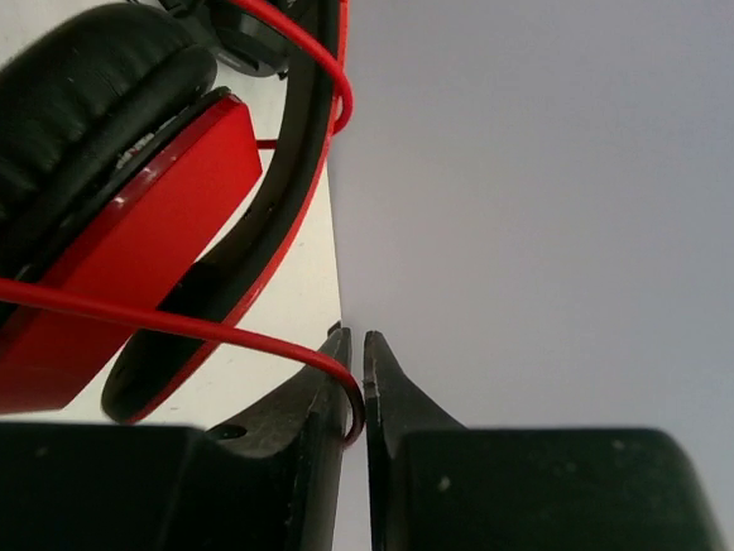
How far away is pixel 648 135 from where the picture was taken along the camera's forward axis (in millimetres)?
444

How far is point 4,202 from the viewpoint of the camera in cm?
7.1

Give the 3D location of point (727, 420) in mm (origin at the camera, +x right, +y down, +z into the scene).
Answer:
(379, 152, 504)

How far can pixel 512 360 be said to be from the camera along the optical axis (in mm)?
613

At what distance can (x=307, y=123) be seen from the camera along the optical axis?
12.1cm

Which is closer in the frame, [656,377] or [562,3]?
[562,3]

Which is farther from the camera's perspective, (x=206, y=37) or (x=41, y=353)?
(x=206, y=37)

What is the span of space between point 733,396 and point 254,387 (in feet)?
1.69

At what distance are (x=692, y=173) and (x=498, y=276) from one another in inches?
8.61

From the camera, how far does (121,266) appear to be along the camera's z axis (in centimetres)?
8.1

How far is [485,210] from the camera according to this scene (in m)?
0.56

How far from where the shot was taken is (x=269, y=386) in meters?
0.60

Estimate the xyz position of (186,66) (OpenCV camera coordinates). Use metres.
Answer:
(-0.033, -0.038, 0.091)

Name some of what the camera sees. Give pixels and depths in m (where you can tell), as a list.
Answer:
- red ear cup (125, 228): 0.079 m
- thin red cable (163, 322)

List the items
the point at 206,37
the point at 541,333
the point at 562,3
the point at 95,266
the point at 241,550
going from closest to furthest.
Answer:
1. the point at 241,550
2. the point at 95,266
3. the point at 206,37
4. the point at 562,3
5. the point at 541,333

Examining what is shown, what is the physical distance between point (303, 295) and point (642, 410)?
0.42 metres

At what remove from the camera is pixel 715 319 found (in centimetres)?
47.3

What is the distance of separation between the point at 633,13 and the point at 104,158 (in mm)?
478
